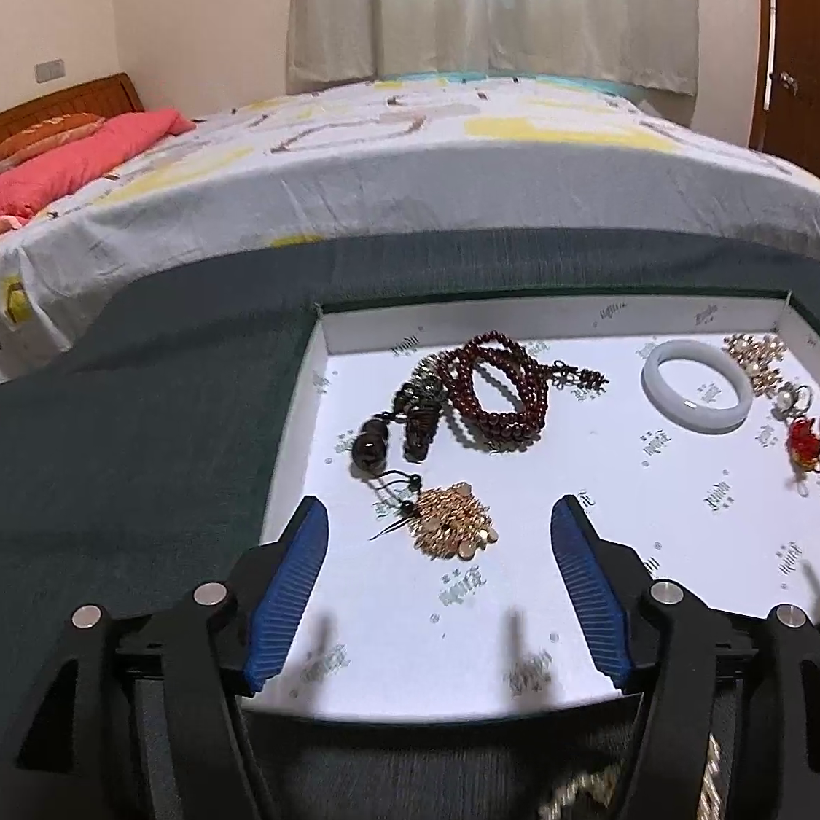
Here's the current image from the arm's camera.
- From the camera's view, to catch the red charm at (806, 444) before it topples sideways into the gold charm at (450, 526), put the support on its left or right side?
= left
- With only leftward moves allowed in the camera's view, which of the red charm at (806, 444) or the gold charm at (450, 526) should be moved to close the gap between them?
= the red charm
